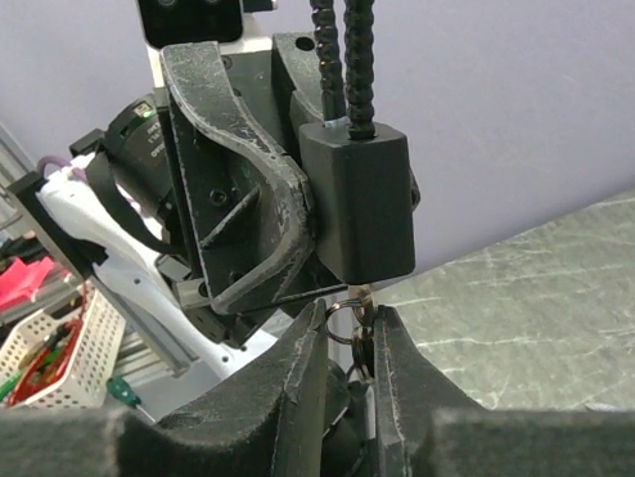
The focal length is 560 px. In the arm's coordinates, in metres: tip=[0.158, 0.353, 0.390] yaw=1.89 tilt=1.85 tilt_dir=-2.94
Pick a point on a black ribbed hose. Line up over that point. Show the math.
Black ribbed hose: pixel (327, 35)
Going straight down, the gripper lands at: (351, 318)
Gap right in the picture ≈ 0.020 m (as if seen from straight overhead; perspective puts the point's pixel left of the landing spot)
Gap up in the picture ≈ 0.029 m
Picture right, in the arm's axes = (cos(yaw), sin(yaw)) = (cos(1.89), sin(1.89)) = (-0.314, 0.949)
Picture up, in the arm's axes = (-sin(yaw), cos(yaw)) = (-0.949, -0.314)
Move = gap right × picture right + gap up × picture up = 0.020 × (-0.314, 0.949) + 0.029 × (-0.949, -0.314) = (-0.034, 0.010) m
New position = tip + move = (0.158, 0.353) + (-0.034, 0.010) = (0.124, 0.363) m
Length of the move = √((-0.034)² + 0.010²) = 0.035 m
Lined up before the move (within 0.02 m)? 0.035 ≥ 0.02, so no
